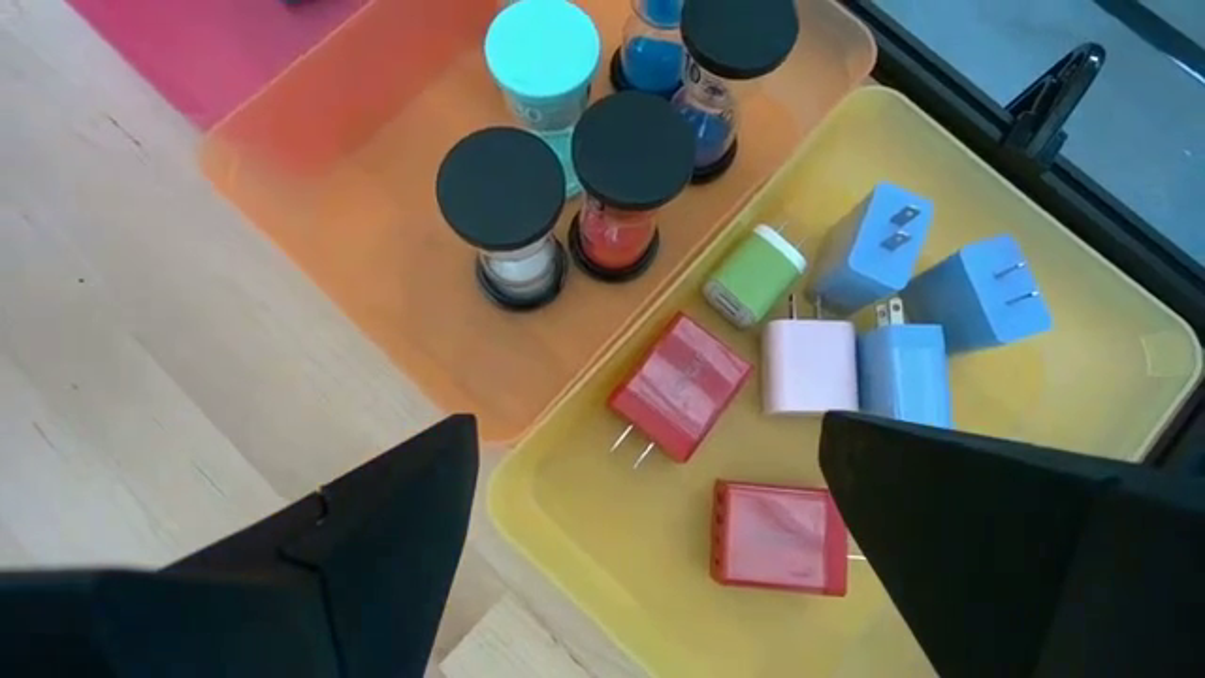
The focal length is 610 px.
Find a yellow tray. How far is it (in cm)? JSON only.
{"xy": [1081, 388], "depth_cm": 31.6}
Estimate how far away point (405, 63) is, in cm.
31.1
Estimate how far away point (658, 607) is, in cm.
28.7
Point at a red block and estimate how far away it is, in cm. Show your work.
Location: (780, 537)
Edges: (776, 588), (785, 489)
Span in the image = sqrt((785 - 776)^2 + (588 - 489)^2) = 99 px
True span: about 4.3 cm
Depth = focal length * true span / span in the image = 610 * 4.3 / 99 = 26.5 cm
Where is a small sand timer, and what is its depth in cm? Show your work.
Location: (499, 179)
Edges: (445, 220), (558, 217)
Span in the image = sqrt((558 - 445)^2 + (220 - 217)^2) = 113 px
True span: about 4.0 cm
Depth = focal length * true span / span in the image = 610 * 4.0 / 113 = 21.6 cm
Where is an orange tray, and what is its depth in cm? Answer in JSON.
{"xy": [324, 153], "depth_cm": 31.1}
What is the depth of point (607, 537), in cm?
29.3
